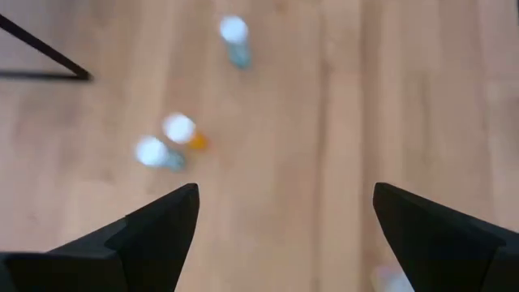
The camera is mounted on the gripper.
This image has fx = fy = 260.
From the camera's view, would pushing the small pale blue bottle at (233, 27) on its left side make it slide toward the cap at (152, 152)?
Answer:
No.
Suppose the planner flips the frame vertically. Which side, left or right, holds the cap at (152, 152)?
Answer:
Left.
